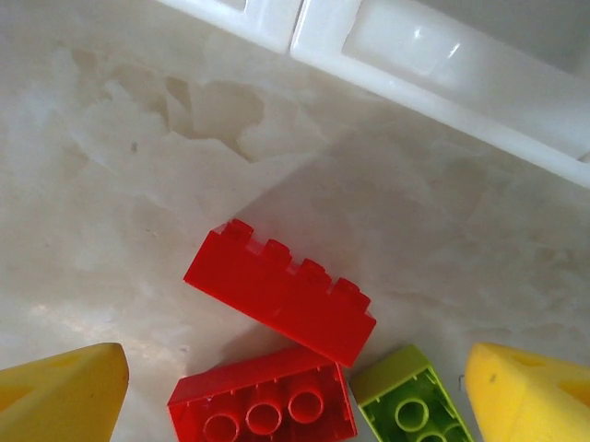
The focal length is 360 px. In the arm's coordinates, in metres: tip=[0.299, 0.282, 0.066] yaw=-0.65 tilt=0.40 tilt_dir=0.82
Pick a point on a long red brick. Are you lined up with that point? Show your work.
Long red brick: pixel (281, 304)
Spot straight below the gripper: (293, 327)
Error right in the image ~ -0.004 m
Error up in the image ~ 0.008 m
Image right, in the arm's axes = (cos(yaw), sin(yaw)) = (cos(-0.65), sin(-0.65)) = (0.796, -0.605)
Image up, in the arm's axes = (-sin(yaw), cos(yaw)) = (0.605, 0.796)
Move = error right * image right + error up * image up = -0.004 * (0.796, -0.605) + 0.008 * (0.605, 0.796) = (0.002, 0.009) m
New position = tip + move = (0.299, 0.282) + (0.002, 0.009) = (0.301, 0.291) m
Distance to move = sqrt(0.002**2 + 0.009**2) = 0.009 m
Lined up (within 0.02 m)? 0.009 < 0.02, so yes
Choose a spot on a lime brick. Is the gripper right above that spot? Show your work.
Lime brick: pixel (406, 405)
Spot straight below the gripper: (293, 327)
Error right in the image ~ 0.045 m
Error up in the image ~ -0.038 m
Image right, in the arm's axes = (cos(yaw), sin(yaw)) = (cos(-0.65), sin(-0.65)) = (0.796, -0.605)
Image up, in the arm's axes = (-sin(yaw), cos(yaw)) = (0.605, 0.796)
Move = error right * image right + error up * image up = 0.045 * (0.796, -0.605) + (-0.038) * (0.605, 0.796) = (0.013, -0.057) m
New position = tip + move = (0.299, 0.282) + (0.013, -0.057) = (0.312, 0.225) m
Distance to move = sqrt(0.013**2 + (-0.057)**2) = 0.058 m
Lined up (within 0.02 m)? 0.058 >= 0.02, so no
